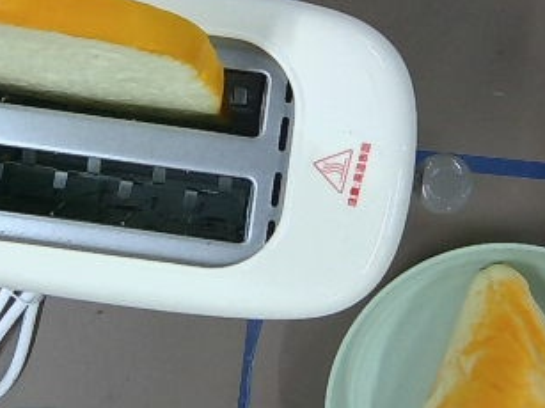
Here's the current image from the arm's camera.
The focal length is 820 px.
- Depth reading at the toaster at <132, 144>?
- Estimated at 31.9 centimeters.
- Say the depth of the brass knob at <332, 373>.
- This photo doesn't show any brass knob.
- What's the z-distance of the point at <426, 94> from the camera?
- About 47.9 centimeters.
